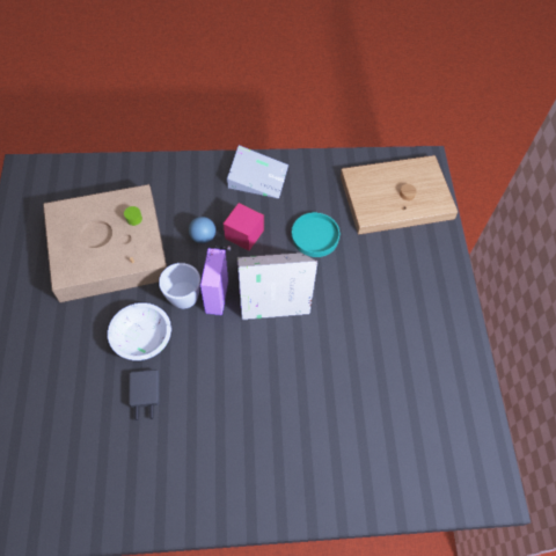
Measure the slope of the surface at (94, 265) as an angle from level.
~0°
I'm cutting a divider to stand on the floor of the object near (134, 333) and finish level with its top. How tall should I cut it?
~20 mm
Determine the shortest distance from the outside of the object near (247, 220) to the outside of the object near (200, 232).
~14 mm
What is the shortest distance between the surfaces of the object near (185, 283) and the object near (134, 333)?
~17 mm
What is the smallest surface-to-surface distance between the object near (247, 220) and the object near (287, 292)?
~10 mm
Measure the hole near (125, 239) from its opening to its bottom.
~6 mm
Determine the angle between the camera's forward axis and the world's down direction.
~29°
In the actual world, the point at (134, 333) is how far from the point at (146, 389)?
~89 mm
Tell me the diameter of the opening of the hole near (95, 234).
~47 mm
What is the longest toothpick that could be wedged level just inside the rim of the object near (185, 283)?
~51 mm
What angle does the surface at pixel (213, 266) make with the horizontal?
~0°
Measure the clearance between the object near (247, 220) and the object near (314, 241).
~45 mm
